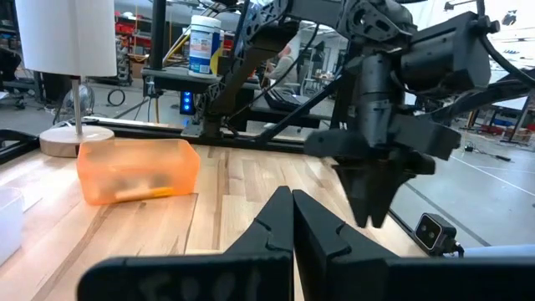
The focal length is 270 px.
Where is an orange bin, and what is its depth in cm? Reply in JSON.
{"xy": [130, 170], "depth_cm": 42.0}
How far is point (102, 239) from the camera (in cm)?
33.4
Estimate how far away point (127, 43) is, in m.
3.615
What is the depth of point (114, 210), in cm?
40.1
